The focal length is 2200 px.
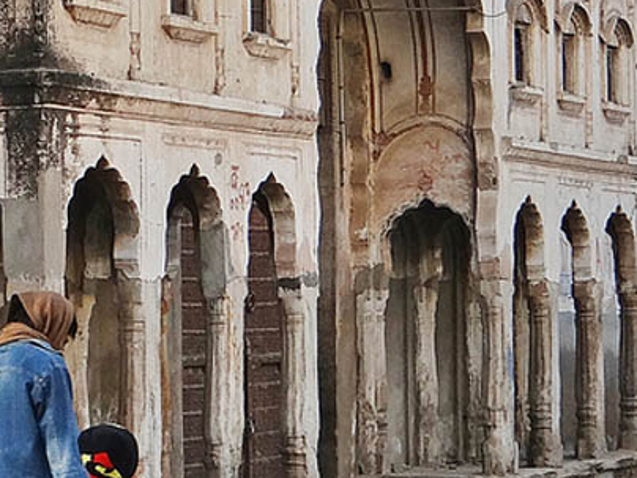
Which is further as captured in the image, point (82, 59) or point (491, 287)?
point (491, 287)

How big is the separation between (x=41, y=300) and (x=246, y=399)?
8.40 meters

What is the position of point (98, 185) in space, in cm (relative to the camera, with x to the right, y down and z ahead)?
(-128, -31, 1287)

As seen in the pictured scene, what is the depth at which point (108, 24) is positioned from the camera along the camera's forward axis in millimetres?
11524

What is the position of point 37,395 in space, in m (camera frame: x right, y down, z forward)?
(-0.95, 0.53, 7.41)

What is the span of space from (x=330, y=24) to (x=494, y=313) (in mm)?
2566

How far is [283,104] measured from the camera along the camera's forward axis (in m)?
13.3

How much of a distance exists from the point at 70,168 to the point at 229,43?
199 cm

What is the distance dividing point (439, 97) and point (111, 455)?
31.3 feet

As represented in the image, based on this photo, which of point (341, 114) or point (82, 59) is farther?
point (341, 114)

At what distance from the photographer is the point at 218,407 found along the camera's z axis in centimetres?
1270

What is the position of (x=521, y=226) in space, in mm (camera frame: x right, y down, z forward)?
(1572, -98, 17046)

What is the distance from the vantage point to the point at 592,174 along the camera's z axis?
17626 millimetres

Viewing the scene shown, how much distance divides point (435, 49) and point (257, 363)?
266cm

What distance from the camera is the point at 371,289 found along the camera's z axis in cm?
1657

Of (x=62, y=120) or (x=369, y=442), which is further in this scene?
(x=369, y=442)

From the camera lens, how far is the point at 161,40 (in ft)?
39.6

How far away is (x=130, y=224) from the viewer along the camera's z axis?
1173 centimetres

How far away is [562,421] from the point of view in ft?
62.3

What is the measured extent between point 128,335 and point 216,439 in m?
1.18

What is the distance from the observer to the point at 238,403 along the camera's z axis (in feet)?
42.1
